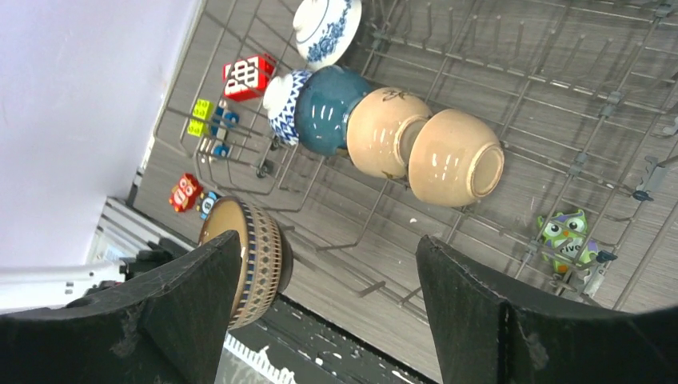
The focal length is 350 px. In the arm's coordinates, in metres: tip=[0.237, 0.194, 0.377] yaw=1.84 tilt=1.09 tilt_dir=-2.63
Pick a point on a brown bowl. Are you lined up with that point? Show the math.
Brown bowl: at (233, 215)
Where the gripper would land, going straight down: (441, 249)
Gap right in the picture ~ -0.124 m
Gap up in the picture ~ 0.024 m
Picture right, in the arm's axes = (cos(yaw), sin(yaw)) = (cos(1.84), sin(1.84)) = (-0.266, 0.964)
Picture up, in the arm's axes = (-sin(yaw), cos(yaw)) = (-0.964, -0.266)
Move = gap right * picture right + gap up * picture up = -0.124 * (-0.266, 0.964) + 0.024 * (-0.964, -0.266) = (0.010, -0.126) m
Goal = tip + move = (0.237, 0.194) + (0.010, -0.126) = (0.247, 0.068) m
Distance to move = sqrt(0.010**2 + (-0.126)**2) = 0.126 m
Lined up (within 0.02 m)? 0.126 >= 0.02, so no
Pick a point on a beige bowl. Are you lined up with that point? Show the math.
Beige bowl: at (455, 170)
Where the gripper would land, going straight down: (441, 249)
Gap right in the picture ~ 0.033 m
Gap up in the picture ~ 0.080 m
Picture right, in the arm's axes = (cos(yaw), sin(yaw)) = (cos(1.84), sin(1.84)) = (-0.266, 0.964)
Picture up, in the arm's axes = (-sin(yaw), cos(yaw)) = (-0.964, -0.266)
Move = gap right * picture right + gap up * picture up = 0.033 * (-0.266, 0.964) + 0.080 * (-0.964, -0.266) = (-0.086, 0.011) m
Goal = tip + move = (0.237, 0.194) + (-0.086, 0.011) = (0.151, 0.205) m
Distance to move = sqrt((-0.086)**2 + 0.011**2) = 0.087 m
Lined up (within 0.02 m)? 0.087 >= 0.02, so no
